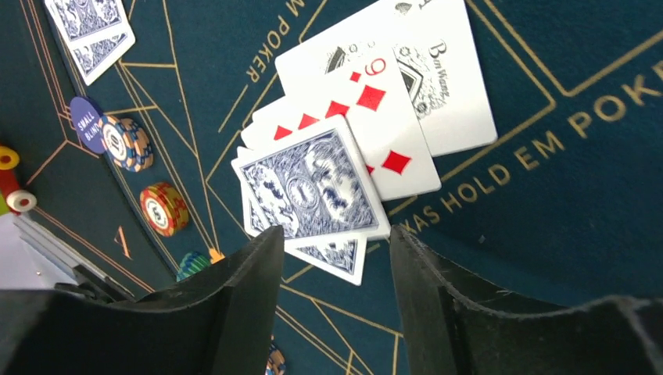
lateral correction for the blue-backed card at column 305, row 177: left by 1.5 centimetres
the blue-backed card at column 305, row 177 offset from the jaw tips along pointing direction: 4.8 centimetres
